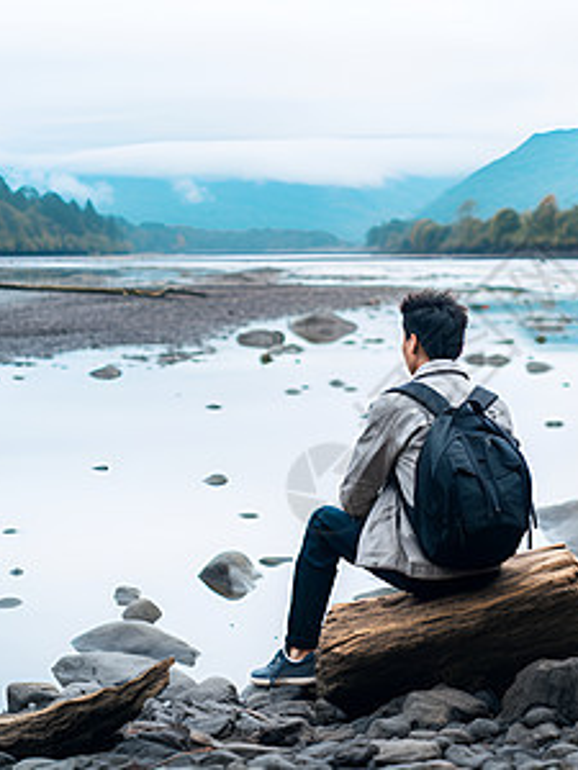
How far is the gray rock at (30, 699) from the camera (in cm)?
495.3
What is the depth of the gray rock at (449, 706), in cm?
442.6
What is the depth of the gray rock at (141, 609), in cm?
651.6
